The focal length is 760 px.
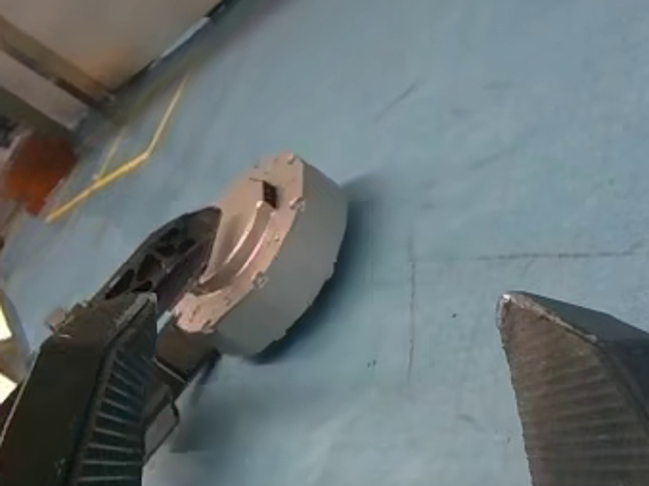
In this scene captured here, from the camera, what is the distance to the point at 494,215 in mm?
273

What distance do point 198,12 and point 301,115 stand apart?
435 millimetres

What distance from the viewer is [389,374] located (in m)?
0.269

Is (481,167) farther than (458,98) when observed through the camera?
No

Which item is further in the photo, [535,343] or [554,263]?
[554,263]

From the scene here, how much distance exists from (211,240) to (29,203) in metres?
0.814

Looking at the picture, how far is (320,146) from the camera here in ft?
1.370

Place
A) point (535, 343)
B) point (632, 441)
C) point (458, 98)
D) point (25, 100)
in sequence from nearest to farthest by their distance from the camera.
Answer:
point (632, 441) < point (535, 343) < point (458, 98) < point (25, 100)

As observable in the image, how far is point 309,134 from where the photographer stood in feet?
1.442

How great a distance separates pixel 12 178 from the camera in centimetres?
103.1

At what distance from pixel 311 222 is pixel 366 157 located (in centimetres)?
7.5

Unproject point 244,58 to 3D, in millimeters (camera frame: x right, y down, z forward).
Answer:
(-68, -157, 638)

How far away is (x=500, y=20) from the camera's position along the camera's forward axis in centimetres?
34.2

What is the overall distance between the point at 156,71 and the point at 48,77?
17.7cm

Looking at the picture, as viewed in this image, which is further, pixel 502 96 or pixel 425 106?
pixel 425 106

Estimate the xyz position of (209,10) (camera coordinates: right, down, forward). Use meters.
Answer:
(-0.128, -0.260, 0.832)

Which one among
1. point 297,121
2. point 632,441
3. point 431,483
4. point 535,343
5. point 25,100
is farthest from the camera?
point 25,100

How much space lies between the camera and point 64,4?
34.36 inches

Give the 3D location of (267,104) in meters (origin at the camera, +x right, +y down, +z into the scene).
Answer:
(-0.040, -0.097, 0.528)

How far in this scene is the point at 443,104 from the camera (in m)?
0.341

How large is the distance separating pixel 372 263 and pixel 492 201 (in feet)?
0.196

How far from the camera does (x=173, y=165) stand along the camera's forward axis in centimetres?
63.6

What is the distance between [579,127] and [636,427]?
0.206 metres
